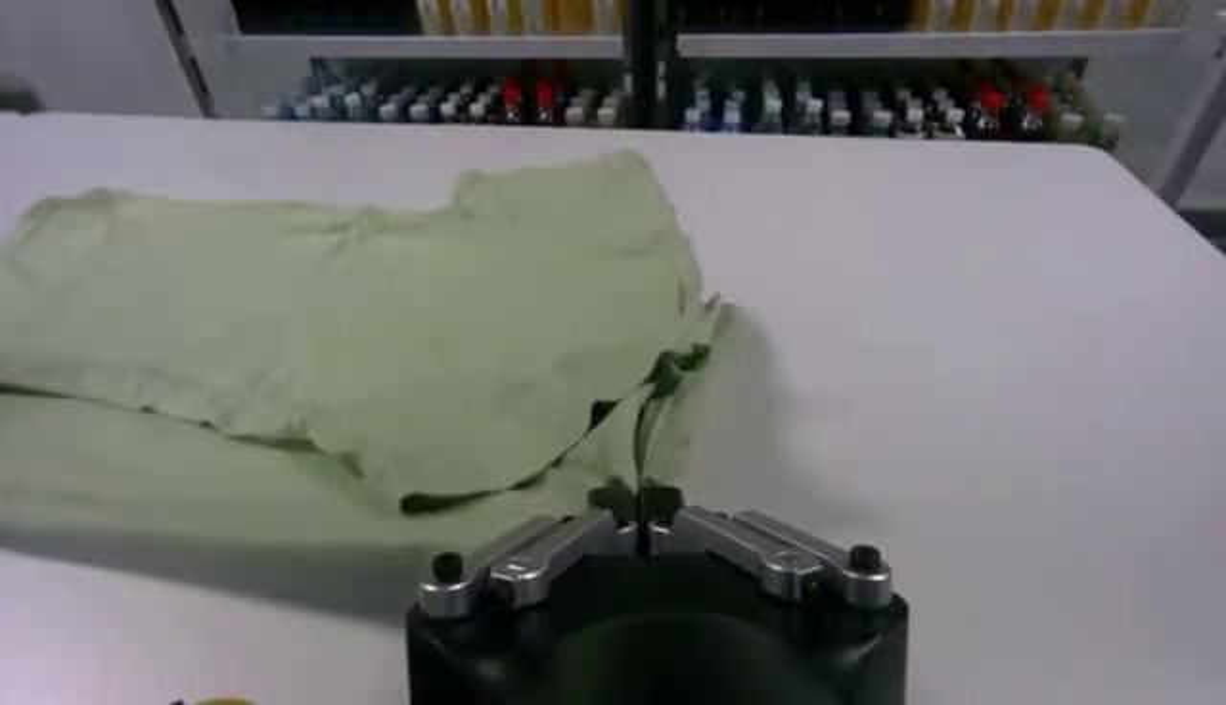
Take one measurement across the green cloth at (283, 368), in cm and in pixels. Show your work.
True span ≈ 42.7 cm
Edges: (15, 388), (713, 337)
Span in the image = √((713 - 15)² + (388 - 337)²) = 700 px
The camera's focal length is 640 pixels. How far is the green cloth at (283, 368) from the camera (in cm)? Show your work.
Depth = focal length × true span / span in the image = 640 × 42.7 / 700 = 39.0 cm
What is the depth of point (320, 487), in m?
0.317
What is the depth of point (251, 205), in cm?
54.3
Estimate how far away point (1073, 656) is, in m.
0.247
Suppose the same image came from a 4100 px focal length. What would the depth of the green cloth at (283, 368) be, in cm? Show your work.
Depth = focal length × true span / span in the image = 4100 × 42.7 / 700 = 250.1 cm
